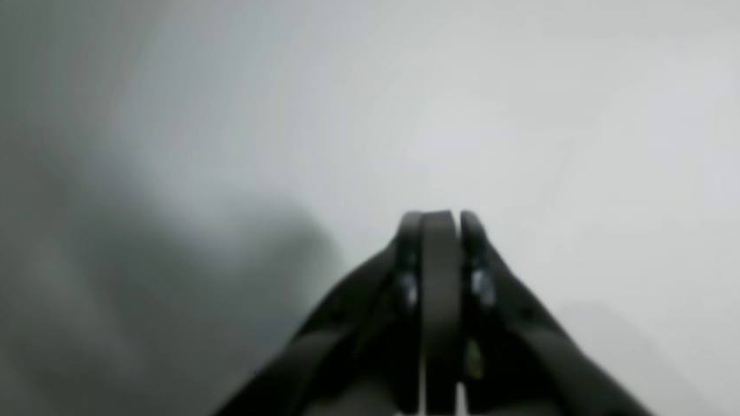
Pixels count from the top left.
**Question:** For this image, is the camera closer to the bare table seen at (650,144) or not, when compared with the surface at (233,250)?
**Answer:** Yes

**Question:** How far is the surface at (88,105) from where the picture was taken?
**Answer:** The depth is 0.32 meters.

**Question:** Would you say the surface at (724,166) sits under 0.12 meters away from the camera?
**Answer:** No

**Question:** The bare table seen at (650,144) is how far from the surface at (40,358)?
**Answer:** ~0.35 meters

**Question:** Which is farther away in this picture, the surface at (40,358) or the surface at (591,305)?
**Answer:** The surface at (40,358) is further.

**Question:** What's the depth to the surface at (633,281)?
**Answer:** The camera is 0.16 meters from the surface at (633,281).

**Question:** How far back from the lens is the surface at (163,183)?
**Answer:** I'd say 0.29 meters.

